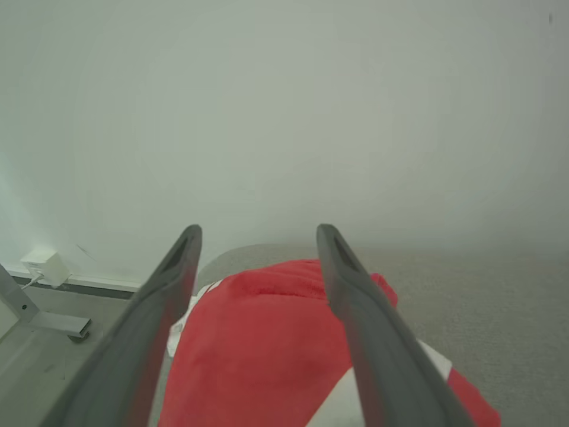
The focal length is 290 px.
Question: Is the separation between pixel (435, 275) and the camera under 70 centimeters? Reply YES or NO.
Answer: YES

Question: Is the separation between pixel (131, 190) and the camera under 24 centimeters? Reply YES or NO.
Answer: NO

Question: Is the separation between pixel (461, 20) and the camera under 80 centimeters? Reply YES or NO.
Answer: YES

